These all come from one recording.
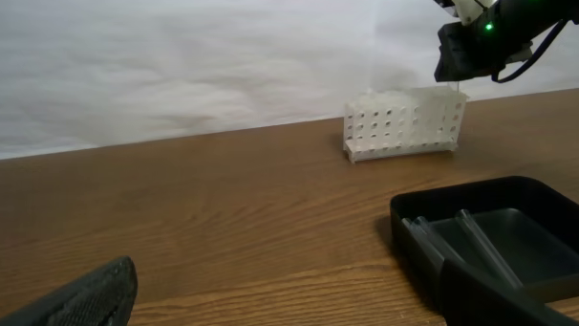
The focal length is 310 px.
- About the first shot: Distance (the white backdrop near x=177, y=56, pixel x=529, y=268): 578 millimeters
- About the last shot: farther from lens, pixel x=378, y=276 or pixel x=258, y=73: pixel x=258, y=73
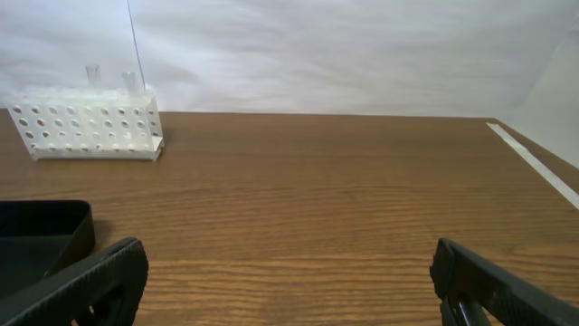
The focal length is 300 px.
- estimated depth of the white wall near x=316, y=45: 559 millimeters
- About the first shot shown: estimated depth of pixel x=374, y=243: 341 millimeters
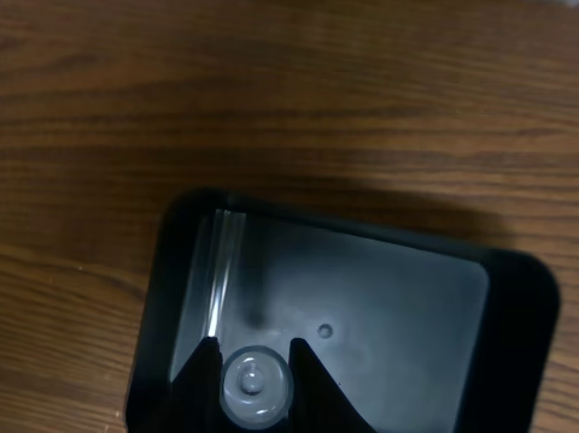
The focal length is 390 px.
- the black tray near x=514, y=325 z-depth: 199 millimeters
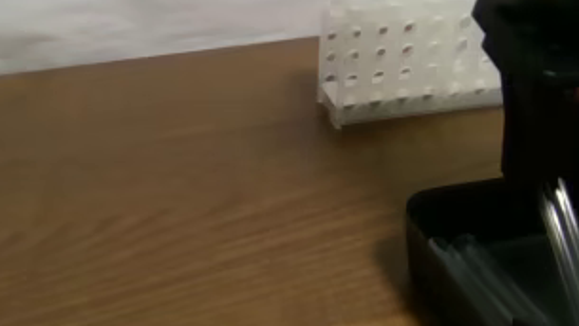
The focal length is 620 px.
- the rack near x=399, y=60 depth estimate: 490 millimeters
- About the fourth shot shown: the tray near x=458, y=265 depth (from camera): 315 millimeters
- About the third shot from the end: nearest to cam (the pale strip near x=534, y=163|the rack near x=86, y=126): the rack
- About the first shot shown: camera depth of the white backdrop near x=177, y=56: 547 millimeters
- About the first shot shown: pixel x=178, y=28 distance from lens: 525 millimeters
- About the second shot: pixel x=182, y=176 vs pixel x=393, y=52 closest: pixel x=182, y=176
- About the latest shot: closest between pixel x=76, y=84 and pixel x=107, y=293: pixel x=107, y=293
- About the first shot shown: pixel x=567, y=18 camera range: 290 millimeters
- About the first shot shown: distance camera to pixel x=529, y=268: 301 millimeters
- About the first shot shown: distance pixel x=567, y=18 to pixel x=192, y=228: 446 millimeters
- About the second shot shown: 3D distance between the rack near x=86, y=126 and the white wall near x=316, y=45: 406 millimeters
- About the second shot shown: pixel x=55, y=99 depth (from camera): 396 millimeters
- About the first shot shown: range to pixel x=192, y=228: 379 millimeters
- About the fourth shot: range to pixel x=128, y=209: 408 millimeters
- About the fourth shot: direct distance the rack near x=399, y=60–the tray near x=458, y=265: 218 millimeters
